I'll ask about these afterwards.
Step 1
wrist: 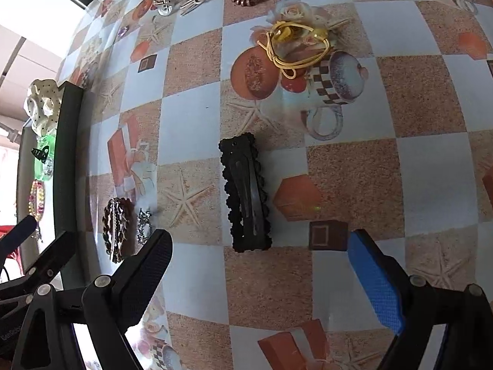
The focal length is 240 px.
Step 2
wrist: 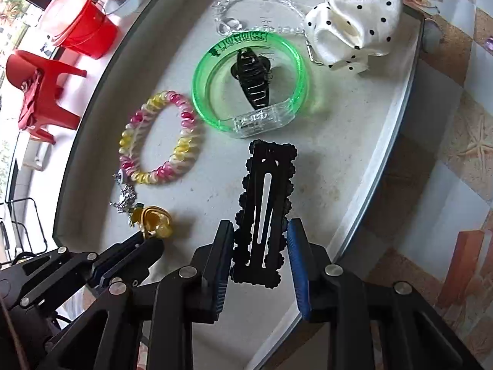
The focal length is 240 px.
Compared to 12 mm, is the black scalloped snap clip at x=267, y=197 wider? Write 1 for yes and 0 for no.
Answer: 1
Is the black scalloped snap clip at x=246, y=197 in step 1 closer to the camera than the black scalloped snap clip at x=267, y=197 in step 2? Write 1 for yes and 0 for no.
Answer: 0
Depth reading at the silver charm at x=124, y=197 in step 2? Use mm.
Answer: 167 mm
